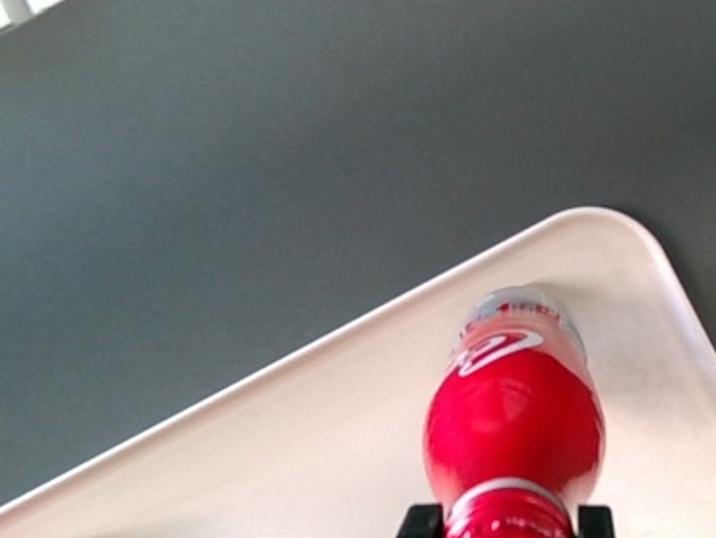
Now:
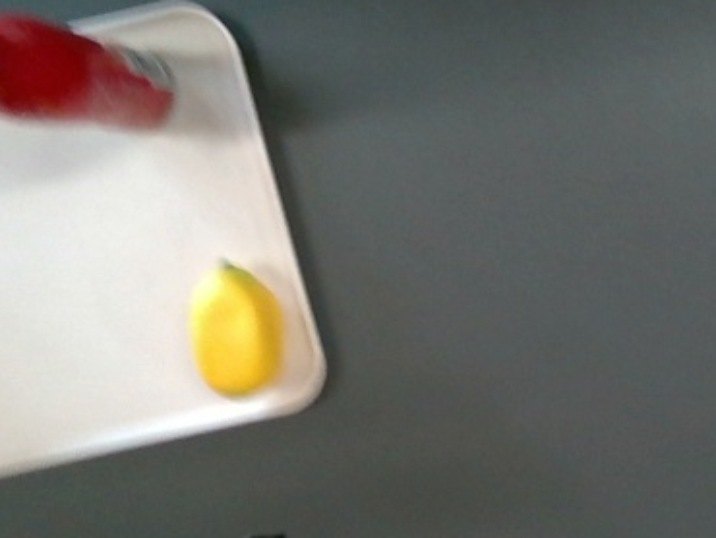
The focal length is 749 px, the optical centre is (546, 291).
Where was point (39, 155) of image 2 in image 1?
[416, 476]
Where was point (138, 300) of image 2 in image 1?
out of view
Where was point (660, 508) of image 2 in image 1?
out of view
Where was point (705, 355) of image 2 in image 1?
out of view
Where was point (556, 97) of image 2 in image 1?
out of view
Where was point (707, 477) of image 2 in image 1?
out of view
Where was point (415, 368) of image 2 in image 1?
out of view
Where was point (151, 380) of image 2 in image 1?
out of view
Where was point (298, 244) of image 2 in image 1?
out of view
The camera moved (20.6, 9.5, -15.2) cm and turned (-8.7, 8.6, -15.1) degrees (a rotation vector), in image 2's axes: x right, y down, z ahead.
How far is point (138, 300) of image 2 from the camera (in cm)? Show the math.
Match in image 1: out of view, so can't triangulate
Depth by eye ≈ 49.0 cm
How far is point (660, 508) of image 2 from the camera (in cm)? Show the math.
Match in image 1: out of view, so can't triangulate
Depth by eye ≈ 52.5 cm
